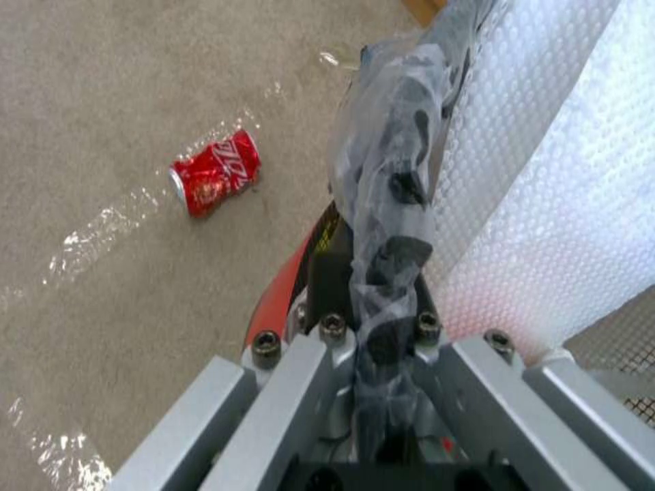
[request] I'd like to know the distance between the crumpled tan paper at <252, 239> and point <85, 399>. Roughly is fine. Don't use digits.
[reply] Not visible.
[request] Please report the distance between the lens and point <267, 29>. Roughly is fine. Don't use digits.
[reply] Sixty-four centimetres.
